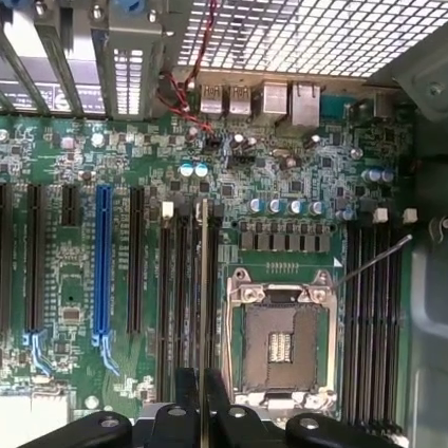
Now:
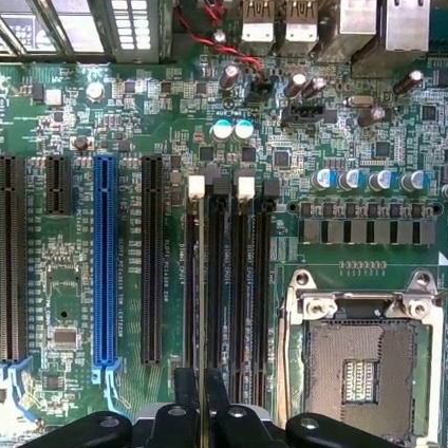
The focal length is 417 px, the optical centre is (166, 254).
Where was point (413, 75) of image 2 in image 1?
[314, 138]
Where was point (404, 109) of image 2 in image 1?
[310, 159]
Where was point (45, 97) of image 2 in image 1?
[61, 142]
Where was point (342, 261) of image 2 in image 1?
[268, 262]
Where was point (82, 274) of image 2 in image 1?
[85, 269]
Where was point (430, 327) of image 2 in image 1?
[328, 309]
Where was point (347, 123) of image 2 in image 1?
[272, 167]
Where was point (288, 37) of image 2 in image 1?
[231, 110]
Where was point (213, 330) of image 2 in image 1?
[178, 310]
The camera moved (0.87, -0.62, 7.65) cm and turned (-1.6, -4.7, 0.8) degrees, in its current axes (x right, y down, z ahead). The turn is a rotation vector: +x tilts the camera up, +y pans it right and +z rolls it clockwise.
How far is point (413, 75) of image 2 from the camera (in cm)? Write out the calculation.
In image 1: (314, 138)
Lens distortion: small
Without the rotation = (314, 138) rotated by (1.6, 4.7, -0.8) degrees = (353, 119)
Shift in x = 353 − 413 = -60 px
Pixels from centre = 353 − 166 = 187 px
Depth = (focal length × move right − pixels from centre × move ahead) ÷ shift = (417 × 0.87 − 187 × 7.65) ÷ (-60) = (362.79 − 1430.55) ÷ (-60) = -1067.76 ÷ (-60) = 17.8 cm
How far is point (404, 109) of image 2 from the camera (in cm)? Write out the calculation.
In image 1: (310, 159)
Lens distortion: small
Without the rotation = (310, 159) rotated by (1.6, 4.7, -0.8) degrees = (349, 141)
Shift in x = 349 − 404 = -55 px
Pixels from centre = 349 − 166 = 183 px
Depth = (focal length × move right − pixels from centre × move ahead) ÷ shift = (417 × 0.87 − 183 × 7.65) ÷ (-55) = (362.79 − 1399.95) ÷ (-55) = -1037.16 ÷ (-55) = 18.9 cm
